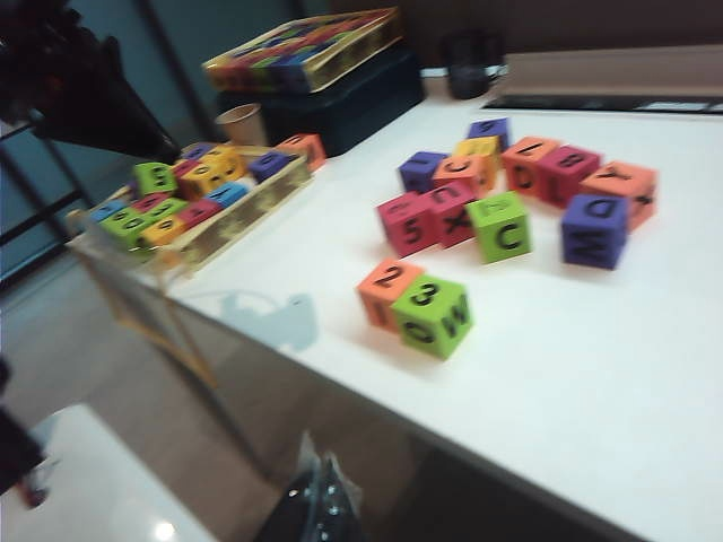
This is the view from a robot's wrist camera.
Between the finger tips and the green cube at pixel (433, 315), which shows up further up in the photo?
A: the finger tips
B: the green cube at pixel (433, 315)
B: the green cube at pixel (433, 315)
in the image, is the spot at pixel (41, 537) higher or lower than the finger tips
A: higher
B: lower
B: lower
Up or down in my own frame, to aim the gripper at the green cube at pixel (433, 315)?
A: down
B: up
A: down
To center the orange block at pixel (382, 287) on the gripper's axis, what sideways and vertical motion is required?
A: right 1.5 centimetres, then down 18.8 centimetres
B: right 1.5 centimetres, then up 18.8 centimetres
A: right 1.5 centimetres, then down 18.8 centimetres
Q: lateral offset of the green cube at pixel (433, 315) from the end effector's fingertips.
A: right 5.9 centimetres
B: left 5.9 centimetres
A: right 5.9 centimetres
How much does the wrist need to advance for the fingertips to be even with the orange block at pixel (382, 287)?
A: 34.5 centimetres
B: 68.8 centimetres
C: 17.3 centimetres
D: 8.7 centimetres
A: 34.5 centimetres
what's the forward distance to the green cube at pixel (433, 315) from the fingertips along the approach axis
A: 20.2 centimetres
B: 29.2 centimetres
B: 29.2 centimetres
